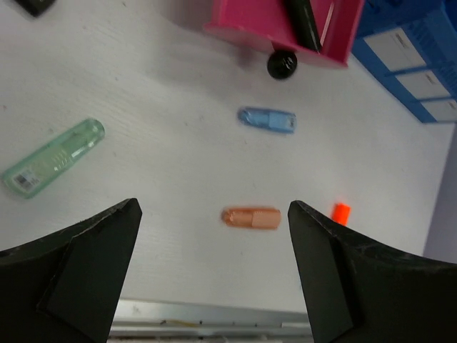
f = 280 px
Input: Hey, how wide's the black knob at (x=283, y=62)?
1) 3.0 cm 2) 4.2 cm
Output: 1
Input: Estimate the camera's range to the black knob at (x=283, y=62).
1) 49.7 cm 2) 166.9 cm 3) 27.1 cm 4) 91.0 cm
Output: 3
Input: Verify: width of the orange capsule at (x=265, y=218) > 4 cm?
1) Yes 2) No
Output: 2
